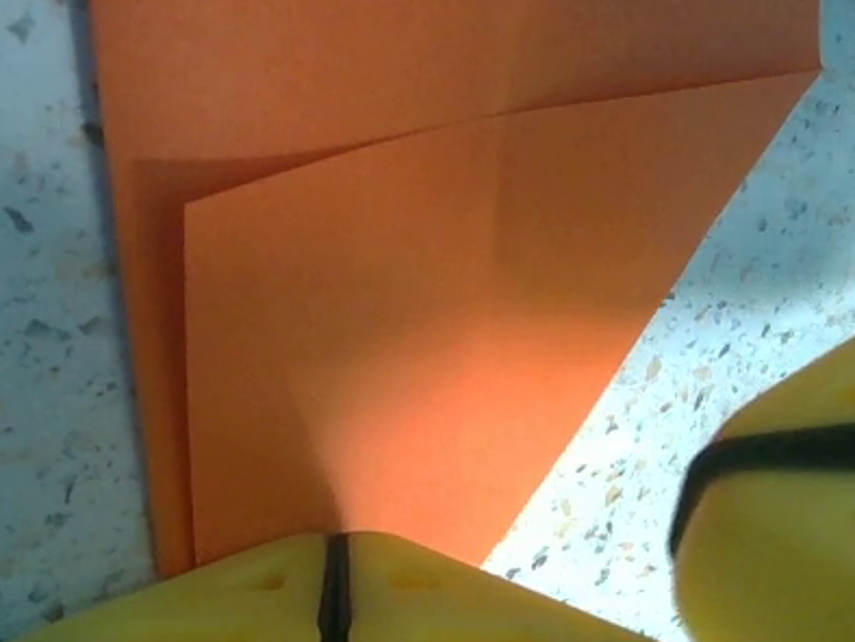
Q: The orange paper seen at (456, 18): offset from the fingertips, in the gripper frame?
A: Right 0.4 in / up 2.2 in / forward 0.6 in
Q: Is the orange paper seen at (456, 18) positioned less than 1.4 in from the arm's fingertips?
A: Nope
